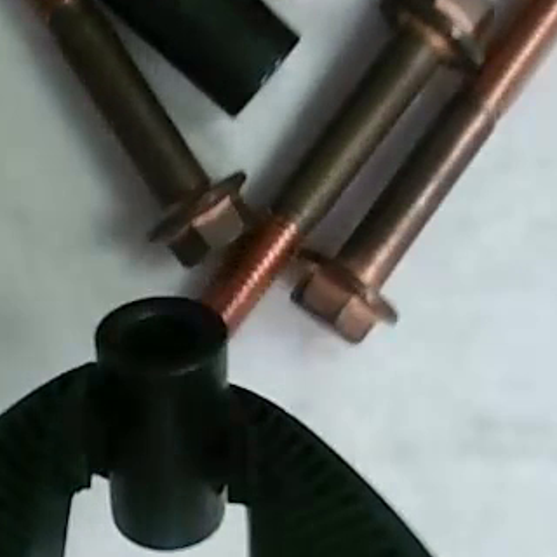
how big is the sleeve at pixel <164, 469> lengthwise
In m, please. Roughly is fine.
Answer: 0.04 meters.
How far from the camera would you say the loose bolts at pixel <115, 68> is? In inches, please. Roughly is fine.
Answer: 5 inches.
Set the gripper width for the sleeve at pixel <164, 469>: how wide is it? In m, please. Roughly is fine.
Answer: 0.02 meters.
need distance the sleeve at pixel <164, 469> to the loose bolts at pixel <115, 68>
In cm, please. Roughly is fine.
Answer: 7 centimeters.
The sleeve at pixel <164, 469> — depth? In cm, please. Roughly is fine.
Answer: 12 centimeters.
